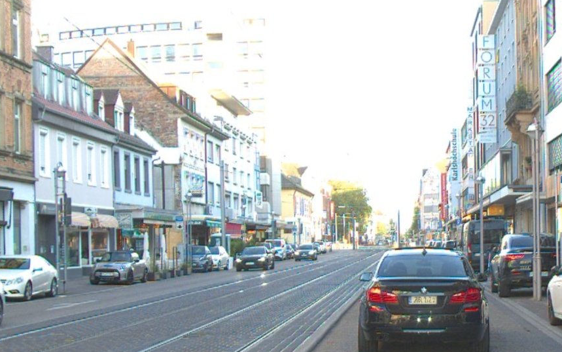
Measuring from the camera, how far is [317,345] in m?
15.7

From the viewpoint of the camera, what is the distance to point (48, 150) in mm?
50312

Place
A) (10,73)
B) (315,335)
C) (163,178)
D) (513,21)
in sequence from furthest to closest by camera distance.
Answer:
(163,178)
(513,21)
(10,73)
(315,335)

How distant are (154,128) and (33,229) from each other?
31.5 metres

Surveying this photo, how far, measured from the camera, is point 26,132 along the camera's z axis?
155 feet

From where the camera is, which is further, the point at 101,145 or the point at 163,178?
the point at 163,178

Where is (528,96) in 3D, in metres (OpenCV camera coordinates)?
(13.77, -4.27, 58.11)

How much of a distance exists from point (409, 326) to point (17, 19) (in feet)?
121

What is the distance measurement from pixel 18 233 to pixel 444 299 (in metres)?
36.1

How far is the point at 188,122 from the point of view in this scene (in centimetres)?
8088

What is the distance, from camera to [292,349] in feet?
48.7

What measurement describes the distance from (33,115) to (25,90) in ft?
4.24

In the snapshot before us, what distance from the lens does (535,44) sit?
178ft

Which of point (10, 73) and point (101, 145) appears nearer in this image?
point (10, 73)

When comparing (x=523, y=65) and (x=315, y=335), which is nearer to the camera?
(x=315, y=335)

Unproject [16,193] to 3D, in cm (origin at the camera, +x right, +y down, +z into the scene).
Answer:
(-1088, 72, 4578)

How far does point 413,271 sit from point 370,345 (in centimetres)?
126

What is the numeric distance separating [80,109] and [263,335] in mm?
41822

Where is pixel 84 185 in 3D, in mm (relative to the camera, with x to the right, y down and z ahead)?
(-9799, 490, 55237)

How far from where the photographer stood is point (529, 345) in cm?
1570

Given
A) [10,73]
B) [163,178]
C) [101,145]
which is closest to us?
[10,73]

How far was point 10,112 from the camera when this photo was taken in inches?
1792

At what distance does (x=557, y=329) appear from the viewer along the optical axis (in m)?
18.4
